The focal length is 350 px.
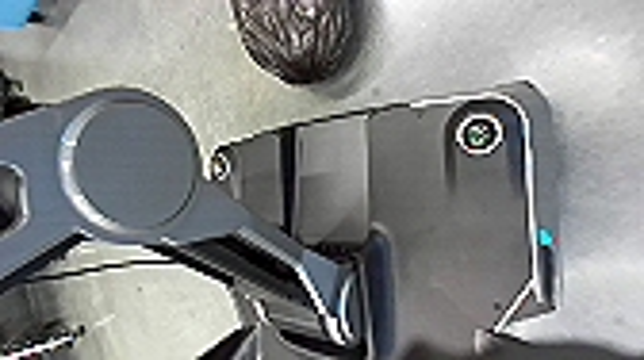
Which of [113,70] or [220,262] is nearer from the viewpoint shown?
[220,262]

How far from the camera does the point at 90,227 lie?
25.5 centimetres

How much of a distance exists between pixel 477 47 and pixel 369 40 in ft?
0.794

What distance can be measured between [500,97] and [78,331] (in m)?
2.896

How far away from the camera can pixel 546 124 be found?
0.492m

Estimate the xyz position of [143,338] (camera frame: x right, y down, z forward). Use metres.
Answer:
(-0.929, 0.837, 1.815)

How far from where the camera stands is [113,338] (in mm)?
2052

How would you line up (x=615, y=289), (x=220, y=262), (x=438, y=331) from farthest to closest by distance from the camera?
(x=615, y=289) > (x=438, y=331) > (x=220, y=262)

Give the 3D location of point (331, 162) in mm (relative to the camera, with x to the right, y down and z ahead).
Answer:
(21, -33, 659)

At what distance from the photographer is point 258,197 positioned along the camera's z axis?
72.0 centimetres

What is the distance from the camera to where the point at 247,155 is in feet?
2.424

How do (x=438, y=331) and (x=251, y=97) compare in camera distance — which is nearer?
(x=438, y=331)

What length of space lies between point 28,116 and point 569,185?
77.2cm

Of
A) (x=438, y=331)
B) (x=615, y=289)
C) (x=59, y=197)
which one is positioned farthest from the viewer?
(x=615, y=289)

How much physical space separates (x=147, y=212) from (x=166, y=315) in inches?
63.77

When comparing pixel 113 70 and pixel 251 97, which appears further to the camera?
pixel 113 70

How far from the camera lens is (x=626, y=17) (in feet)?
1.872

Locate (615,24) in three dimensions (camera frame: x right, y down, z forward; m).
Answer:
(0.495, -0.262, 0.579)

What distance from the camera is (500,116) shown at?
0.444 meters

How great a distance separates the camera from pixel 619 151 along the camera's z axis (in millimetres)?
592

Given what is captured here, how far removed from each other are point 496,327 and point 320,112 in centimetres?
64.7

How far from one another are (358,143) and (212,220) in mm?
357

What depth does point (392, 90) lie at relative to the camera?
31.68 inches
